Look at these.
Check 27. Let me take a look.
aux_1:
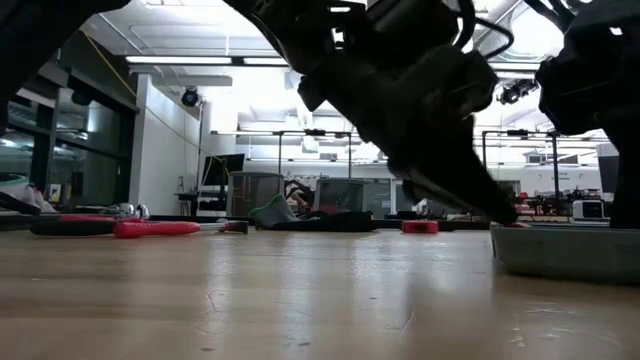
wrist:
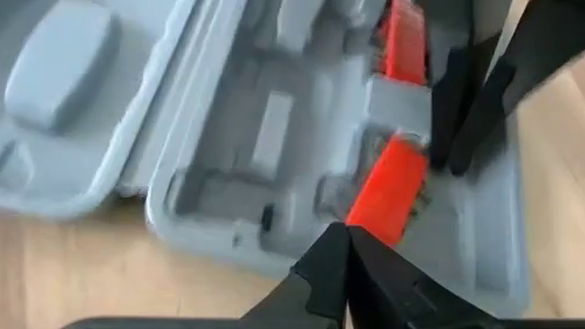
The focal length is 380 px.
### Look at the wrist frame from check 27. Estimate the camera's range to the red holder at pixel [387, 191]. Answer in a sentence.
That's 12.3cm.

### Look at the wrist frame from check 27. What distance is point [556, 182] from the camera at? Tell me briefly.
Roughly 16.9cm from the viewpoint.

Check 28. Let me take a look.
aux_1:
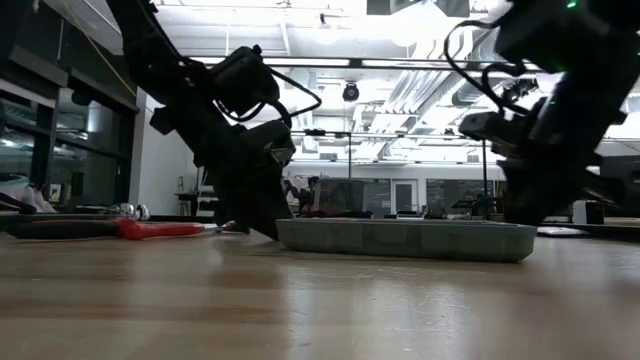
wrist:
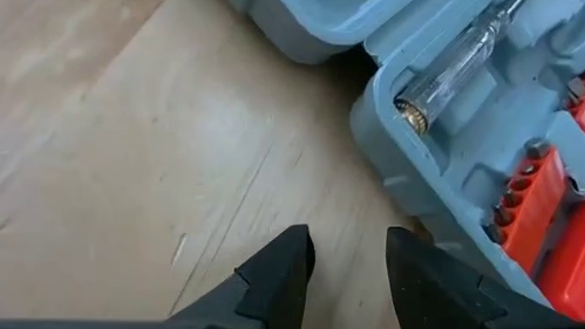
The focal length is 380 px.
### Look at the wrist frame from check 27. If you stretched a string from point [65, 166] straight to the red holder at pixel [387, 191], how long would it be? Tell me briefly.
About 10.1cm, straight-line.

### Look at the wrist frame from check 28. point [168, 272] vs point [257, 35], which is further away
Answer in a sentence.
It's point [257, 35].

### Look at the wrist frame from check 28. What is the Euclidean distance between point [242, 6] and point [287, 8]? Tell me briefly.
Approximately 1.7cm.

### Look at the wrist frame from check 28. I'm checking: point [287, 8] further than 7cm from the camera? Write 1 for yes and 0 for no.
1

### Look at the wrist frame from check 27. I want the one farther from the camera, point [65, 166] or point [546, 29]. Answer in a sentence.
Point [65, 166] is the farther one.

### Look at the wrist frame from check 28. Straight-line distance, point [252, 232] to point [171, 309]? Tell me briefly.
Looks like 2.5cm.

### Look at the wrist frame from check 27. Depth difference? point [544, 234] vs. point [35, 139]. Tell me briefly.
Estimated 3.5cm.

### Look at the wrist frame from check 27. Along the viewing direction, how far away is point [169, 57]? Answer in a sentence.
The depth is 12.9cm.

